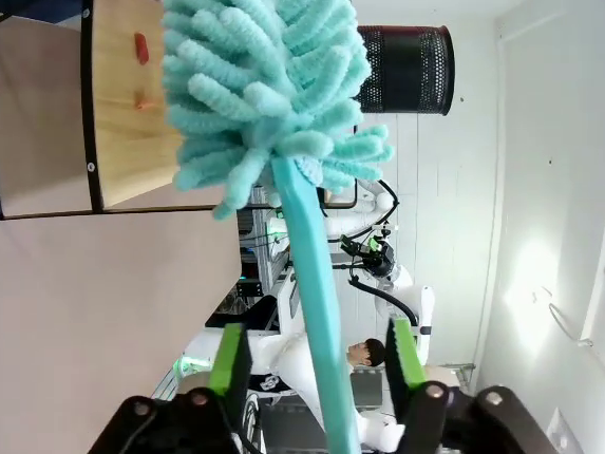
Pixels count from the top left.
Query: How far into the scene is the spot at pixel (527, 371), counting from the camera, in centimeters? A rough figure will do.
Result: About 287 cm.
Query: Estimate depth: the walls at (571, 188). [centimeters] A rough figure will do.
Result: About 232 cm.
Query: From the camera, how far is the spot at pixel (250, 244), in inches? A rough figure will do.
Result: About 92 in.
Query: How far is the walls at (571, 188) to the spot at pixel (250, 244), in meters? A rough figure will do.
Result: About 2.33 m.
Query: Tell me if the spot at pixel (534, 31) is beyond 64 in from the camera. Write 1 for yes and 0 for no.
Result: 1
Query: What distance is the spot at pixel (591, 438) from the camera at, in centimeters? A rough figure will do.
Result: About 169 cm.
